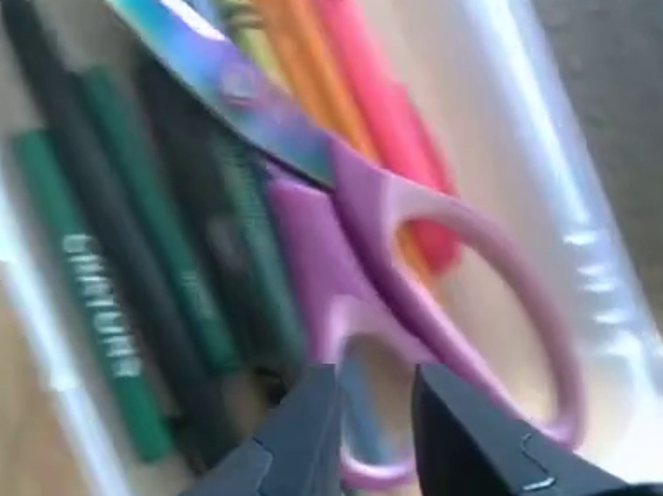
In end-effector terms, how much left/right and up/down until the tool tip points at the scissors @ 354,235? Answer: left by 0.2 cm, up by 1.9 cm
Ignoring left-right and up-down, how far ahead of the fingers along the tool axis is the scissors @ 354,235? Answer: 4.1 cm
